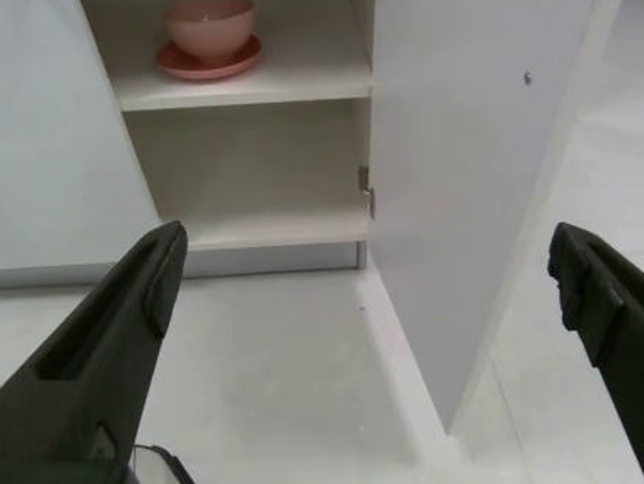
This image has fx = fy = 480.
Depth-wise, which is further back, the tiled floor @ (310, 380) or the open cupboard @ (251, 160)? The open cupboard
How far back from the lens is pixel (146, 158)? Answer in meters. 1.018m
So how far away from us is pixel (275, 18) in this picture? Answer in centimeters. 85.2cm
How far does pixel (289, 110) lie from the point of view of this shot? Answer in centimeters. 110.1cm
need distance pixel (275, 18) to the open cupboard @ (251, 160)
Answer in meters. 0.280m
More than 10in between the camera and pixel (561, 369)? Yes
